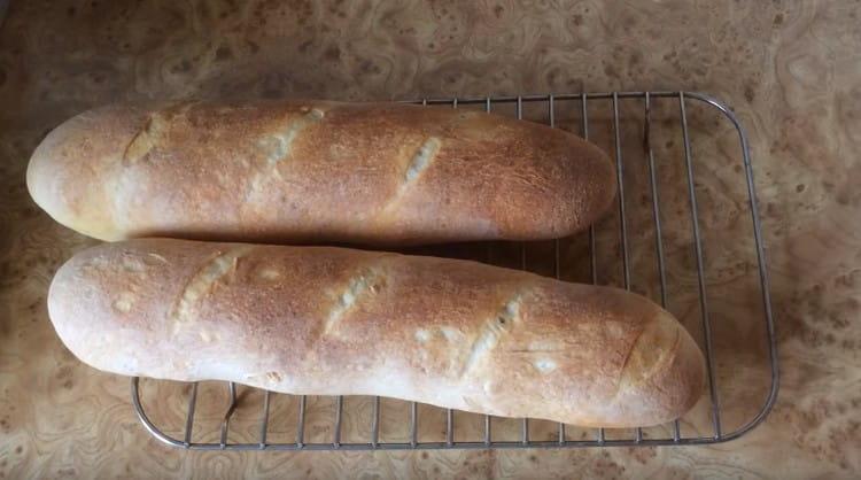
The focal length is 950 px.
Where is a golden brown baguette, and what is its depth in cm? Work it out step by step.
Location: (374, 331)
Endpoints: (53, 294), (700, 368)
Span in pixels = √((700 - 53)² + (368 - 294)²) = 651 px
Physical span ≈ 37.4 cm
Depth = focal length · physical span / span in pixels = 950 · 37.4 / 651 = 54.6 cm
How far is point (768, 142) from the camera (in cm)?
65.9
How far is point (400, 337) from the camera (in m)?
0.539
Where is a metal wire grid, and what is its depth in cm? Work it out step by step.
Location: (627, 285)
Endpoints: (172, 446), (755, 198)
Span in pixels = √((755 - 172)² + (446 - 198)²) = 634 px
Physical span ≈ 38.1 cm
Depth = focal length · physical span / span in pixels = 950 · 38.1 / 634 = 57.1 cm
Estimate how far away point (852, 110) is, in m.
0.663
